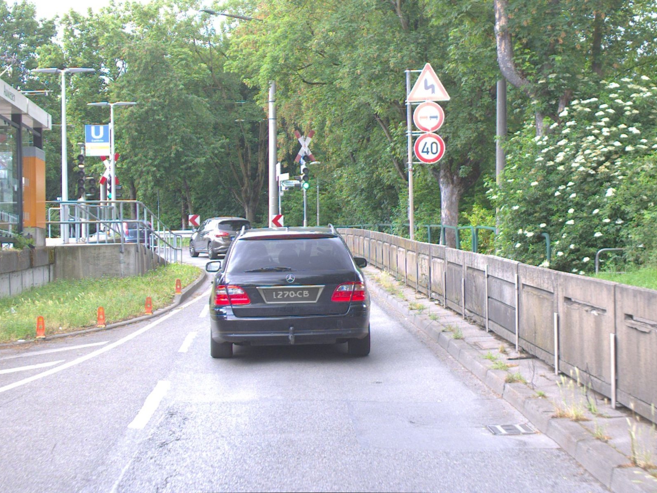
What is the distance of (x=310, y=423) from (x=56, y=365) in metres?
5.28

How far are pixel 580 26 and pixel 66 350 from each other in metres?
14.7

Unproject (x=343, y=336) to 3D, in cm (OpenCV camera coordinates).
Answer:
(16, 91, 1437)

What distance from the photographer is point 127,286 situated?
88.1ft

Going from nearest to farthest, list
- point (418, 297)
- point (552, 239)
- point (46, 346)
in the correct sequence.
point (46, 346), point (418, 297), point (552, 239)

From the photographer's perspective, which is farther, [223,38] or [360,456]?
[223,38]

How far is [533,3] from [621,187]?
165 inches

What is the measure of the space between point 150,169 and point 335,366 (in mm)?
53619

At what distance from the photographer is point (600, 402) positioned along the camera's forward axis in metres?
10.9

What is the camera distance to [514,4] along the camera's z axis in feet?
91.9

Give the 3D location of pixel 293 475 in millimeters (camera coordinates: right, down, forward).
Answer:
(-216, 1408, 8722)

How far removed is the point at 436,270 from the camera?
2363 centimetres

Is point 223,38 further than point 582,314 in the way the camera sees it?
Yes

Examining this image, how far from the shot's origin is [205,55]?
7162 cm

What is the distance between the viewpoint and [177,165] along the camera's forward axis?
222 ft

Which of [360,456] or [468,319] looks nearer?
[360,456]

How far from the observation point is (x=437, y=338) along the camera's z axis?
18.1m

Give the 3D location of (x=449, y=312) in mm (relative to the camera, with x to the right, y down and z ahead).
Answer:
(1772, 954, 20708)

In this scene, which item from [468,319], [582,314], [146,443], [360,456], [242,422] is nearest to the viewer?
[360,456]

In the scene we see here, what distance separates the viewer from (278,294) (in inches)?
569

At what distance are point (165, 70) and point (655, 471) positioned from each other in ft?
202

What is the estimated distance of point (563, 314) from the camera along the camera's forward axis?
12697mm

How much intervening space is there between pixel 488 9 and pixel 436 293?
779 centimetres
